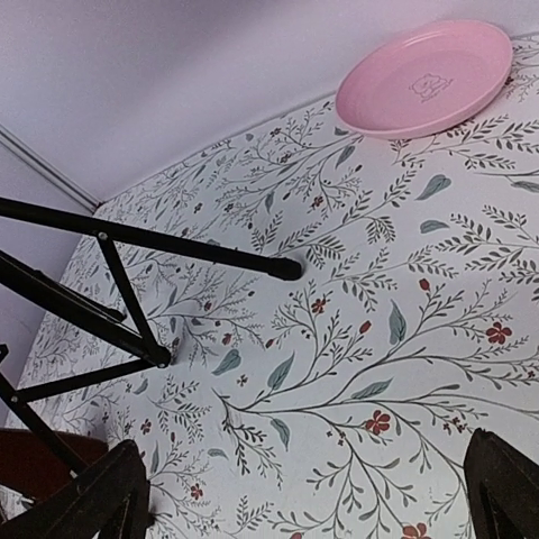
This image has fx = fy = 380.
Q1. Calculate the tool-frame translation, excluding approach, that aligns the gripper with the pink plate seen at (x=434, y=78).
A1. Right: 13.8 cm; up: 11.7 cm

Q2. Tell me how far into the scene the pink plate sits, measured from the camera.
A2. About 35.2 cm

